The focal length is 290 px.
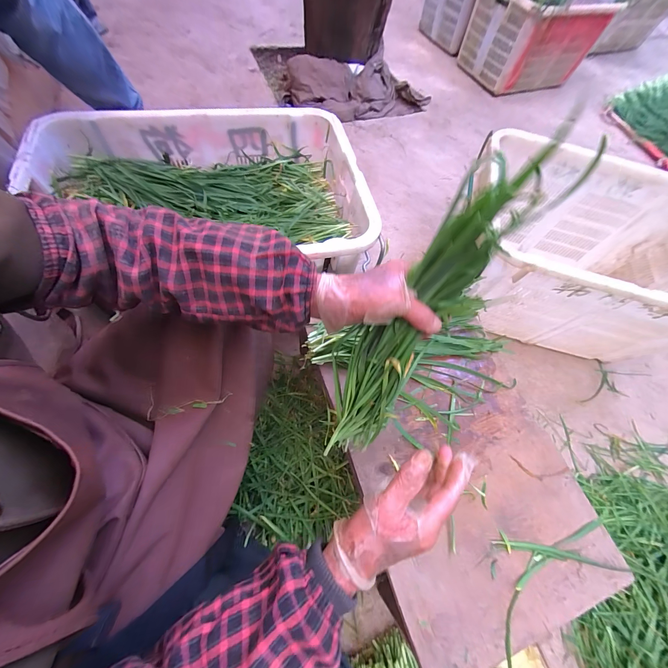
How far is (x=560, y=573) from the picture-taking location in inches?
16.77

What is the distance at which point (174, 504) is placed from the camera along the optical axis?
14.91 inches

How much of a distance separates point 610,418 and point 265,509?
953 mm

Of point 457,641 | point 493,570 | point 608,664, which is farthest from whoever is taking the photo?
point 608,664

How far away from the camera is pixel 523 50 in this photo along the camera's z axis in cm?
125.9

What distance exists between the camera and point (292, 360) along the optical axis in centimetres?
80.0

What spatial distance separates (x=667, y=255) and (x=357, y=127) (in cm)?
115.9

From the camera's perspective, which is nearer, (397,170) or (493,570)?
(493,570)

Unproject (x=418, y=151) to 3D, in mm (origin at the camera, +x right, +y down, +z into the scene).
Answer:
(367, -790, 1241)

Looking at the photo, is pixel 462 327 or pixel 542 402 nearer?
pixel 462 327

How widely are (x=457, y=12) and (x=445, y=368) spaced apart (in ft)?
5.841

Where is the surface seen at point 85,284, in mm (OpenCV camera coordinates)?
(-240, -47, 277)

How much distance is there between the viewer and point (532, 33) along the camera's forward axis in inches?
46.29

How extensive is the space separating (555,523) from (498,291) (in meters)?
0.475

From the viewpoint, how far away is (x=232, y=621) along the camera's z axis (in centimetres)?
24.4

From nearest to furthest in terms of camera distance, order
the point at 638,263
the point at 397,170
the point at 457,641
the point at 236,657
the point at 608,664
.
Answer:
the point at 236,657 → the point at 457,641 → the point at 608,664 → the point at 638,263 → the point at 397,170

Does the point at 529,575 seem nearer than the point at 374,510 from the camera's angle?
No

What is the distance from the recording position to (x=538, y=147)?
0.746 meters

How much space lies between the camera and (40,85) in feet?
3.399

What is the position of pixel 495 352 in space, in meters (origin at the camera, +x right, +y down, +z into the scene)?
(0.324, 0.038, 0.574)

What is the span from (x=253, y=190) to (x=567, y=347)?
3.218 feet

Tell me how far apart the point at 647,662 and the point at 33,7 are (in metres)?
1.684

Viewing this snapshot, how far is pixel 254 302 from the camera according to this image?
29.8cm
